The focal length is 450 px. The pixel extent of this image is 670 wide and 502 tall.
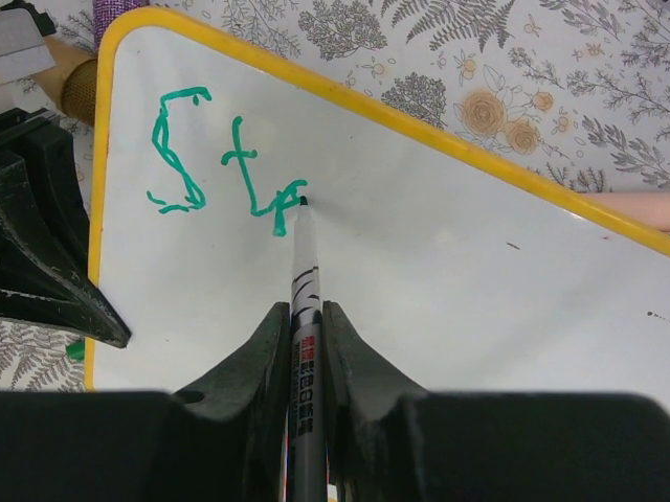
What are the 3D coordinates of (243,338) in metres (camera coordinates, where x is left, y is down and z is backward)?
(0.050, 0.048, -0.244)

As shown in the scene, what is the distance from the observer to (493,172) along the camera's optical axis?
166 millimetres

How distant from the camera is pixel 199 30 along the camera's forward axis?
15.6 centimetres

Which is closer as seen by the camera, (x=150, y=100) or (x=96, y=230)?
(x=150, y=100)

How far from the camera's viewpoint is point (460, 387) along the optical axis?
233mm

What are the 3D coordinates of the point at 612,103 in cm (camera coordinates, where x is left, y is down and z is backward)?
(-25.0, -13.4, -42.1)

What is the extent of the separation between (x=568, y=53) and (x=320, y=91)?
1.161 ft

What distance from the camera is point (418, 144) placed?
166mm

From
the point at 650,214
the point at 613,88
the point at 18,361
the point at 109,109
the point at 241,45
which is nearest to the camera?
the point at 241,45

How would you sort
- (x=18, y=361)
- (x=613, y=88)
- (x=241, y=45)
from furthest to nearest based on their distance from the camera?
1. (x=613, y=88)
2. (x=18, y=361)
3. (x=241, y=45)

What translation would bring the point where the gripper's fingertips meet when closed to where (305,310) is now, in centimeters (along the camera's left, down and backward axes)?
(-0.1, -0.3, 1.9)

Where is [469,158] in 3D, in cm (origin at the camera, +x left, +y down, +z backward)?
(-4.8, -3.3, -16.5)

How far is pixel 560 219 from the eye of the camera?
171 millimetres

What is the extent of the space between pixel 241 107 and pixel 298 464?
12.8 centimetres

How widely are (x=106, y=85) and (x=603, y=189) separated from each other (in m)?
0.409

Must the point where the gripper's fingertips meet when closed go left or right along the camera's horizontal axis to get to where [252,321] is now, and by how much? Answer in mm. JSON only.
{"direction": "left", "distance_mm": 34}

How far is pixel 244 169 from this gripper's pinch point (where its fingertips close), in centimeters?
7.0

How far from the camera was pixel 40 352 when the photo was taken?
329mm

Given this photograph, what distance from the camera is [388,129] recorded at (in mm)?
164

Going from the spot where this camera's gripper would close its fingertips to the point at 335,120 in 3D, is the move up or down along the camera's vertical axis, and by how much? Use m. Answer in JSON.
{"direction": "up", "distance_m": 0.067}

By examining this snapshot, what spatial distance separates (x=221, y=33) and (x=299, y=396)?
12.7cm

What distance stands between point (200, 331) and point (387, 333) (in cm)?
10.4

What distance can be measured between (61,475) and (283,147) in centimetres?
15.6

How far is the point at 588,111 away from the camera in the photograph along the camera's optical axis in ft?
1.366

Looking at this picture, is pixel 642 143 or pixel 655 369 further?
pixel 642 143

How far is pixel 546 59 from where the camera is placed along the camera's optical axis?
1.352 ft

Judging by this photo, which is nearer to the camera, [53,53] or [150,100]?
[150,100]
